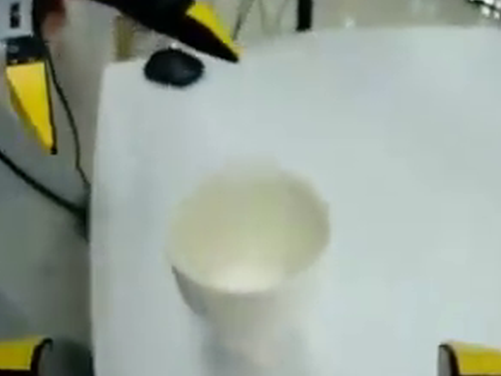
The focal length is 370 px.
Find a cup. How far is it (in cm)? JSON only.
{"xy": [247, 241], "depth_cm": 16.6}
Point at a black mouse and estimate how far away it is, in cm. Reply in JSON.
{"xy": [172, 67], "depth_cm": 47.1}
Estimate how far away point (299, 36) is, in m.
0.584
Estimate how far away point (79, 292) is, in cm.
27.1
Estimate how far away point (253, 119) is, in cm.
40.3
